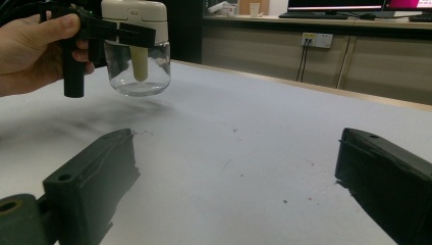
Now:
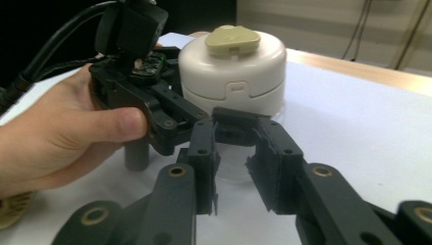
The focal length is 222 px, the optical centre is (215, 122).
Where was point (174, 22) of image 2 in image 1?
hidden
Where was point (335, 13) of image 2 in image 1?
[282, 59]
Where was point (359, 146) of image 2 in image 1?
[272, 112]
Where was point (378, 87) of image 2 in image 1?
[292, 87]
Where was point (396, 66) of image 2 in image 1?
hidden
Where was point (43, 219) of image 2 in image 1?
[42, 150]
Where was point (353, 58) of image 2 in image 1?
hidden
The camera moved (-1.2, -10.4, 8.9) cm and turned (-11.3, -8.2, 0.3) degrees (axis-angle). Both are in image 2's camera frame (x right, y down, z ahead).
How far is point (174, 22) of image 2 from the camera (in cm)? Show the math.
In image 1: hidden, so can't triangulate
Depth ≈ 97.5 cm
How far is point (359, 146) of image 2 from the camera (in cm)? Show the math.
In image 1: (272, 112)
Lens distortion: small
Corrected for the turn = (272, 112) rotated by (11.3, 8.2, -0.3) degrees = (310, 65)
Parallax in y = 65 − 146 = -81 px
Pixels from centre = 65 − 122 = -57 px
Depth = (focal length × move down − pixels from centre × move ahead) / parallax = (222 × (-10.4) − (-57) × 8.9) / (-81) = (-2308.8 − (-507.3)) / (-81) = -1801.5 / (-81) = 22.2 cm
